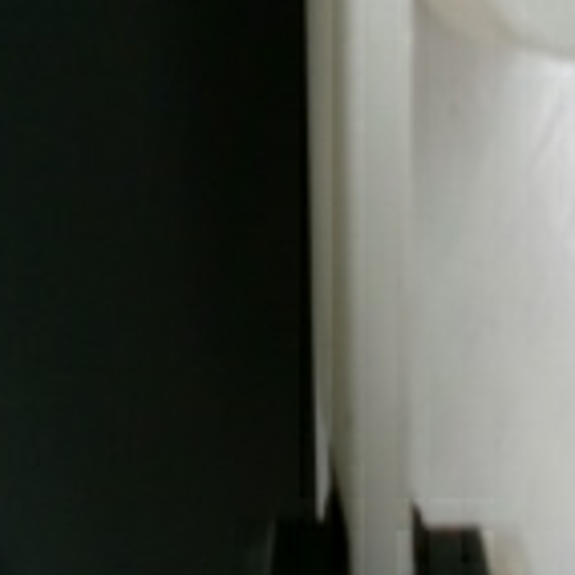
Tell me how far into the scene pixel (224, 419) sits, measured from the camera. Measure in m.
Answer: Depth: 0.117 m.
how far is pixel (257, 281) from pixel (224, 419) in real life
Measure in m.
Answer: 0.016 m or so.
Can you tell how far pixel (123, 342) is from the camera? Measure in m.
Answer: 0.115 m or so.
